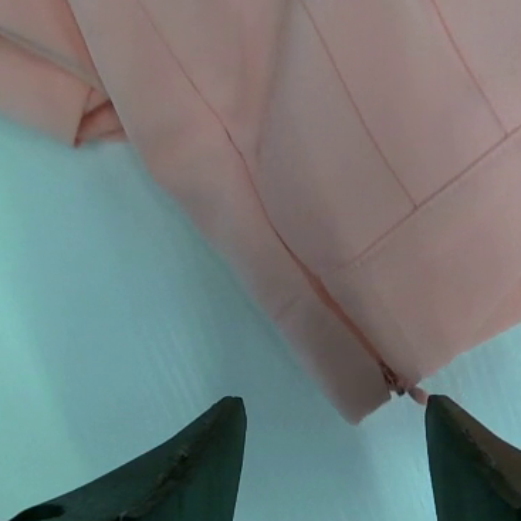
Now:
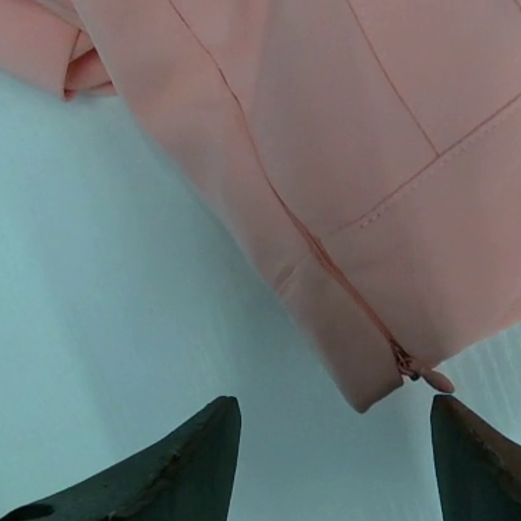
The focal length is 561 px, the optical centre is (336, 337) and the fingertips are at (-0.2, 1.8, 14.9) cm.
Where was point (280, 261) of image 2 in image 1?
[281, 296]
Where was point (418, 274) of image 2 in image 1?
[397, 305]
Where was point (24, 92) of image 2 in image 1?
[35, 140]
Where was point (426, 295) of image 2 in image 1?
[404, 323]
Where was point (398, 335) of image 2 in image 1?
[386, 358]
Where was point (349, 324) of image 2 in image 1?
[345, 349]
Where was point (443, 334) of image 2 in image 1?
[423, 356]
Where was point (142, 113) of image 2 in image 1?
[154, 163]
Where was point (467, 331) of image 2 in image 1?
[442, 353]
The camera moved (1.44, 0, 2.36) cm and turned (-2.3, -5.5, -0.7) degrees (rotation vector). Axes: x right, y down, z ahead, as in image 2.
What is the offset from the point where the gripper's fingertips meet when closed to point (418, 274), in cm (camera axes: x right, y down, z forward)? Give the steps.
Match in image 1: (397, 305)
Lens distortion: small
With the camera's turn undone = (397, 305) rotated by (2.3, 5.5, 0.7) degrees = (453, 283)
Parallax in x = 453 − 418 = 35 px
Pixels from centre = 453 − 336 = 117 px
Depth = (focal length × move right − pixels from centre × move ahead) ÷ parallax = (561 × 1.44 − 117 × 2.36) ÷ 35 = (807.84 − 276.12) ÷ 35 = 531.72 ÷ 35 = 15.2 cm
Right of the camera = (x − centre x) × depth ÷ focal length = (418 − 336) × 15.2 ÷ 561 = 2.2 cm
Down from the camera = (y − centre y) × depth ÷ focal length = (274 − 337) × 15.2 ÷ 561 = -1.7 cm
Offset = (right, down, depth) − fingertips = (2.2, -1.7, 15.2) − (-0.2, 1.8, 14.9) = (2.4, -3.5, 0.3) cm
Between the fingers? no
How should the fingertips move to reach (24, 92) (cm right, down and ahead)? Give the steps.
Match in image 1: (35, 140)
Lens distortion: small
With the camera's turn undone = (35, 140) rotated by (2.3, 5.5, 0.7) degrees = (100, 121)
Parallax in x = 100 − 24 = 76 px
Pixels from centre = 100 − 336 = -236 px
Depth = (focal length × move right − pixels from centre × move ahead) ÷ parallax = (561 × 1.44 − (-236) × 2.36) ÷ 76 = (807.84 − (-556.96)) ÷ 76 = 1364.8 ÷ 76 = 18.0 cm
Right of the camera = (x − centre x) × depth ÷ focal length = (24 − 336) × 18.0 ÷ 561 = -10.0 cm
Down from the camera = (y − centre y) × depth ÷ focal length = (92 − 337) × 18.0 ÷ 561 = -7.9 cm
Offset = (right, down, depth) − fingertips = (-10.0, -7.9, 18.0) − (-0.2, 1.8, 14.9) = (-9.8, -9.7, 3.1) cm
Between the fingers? no
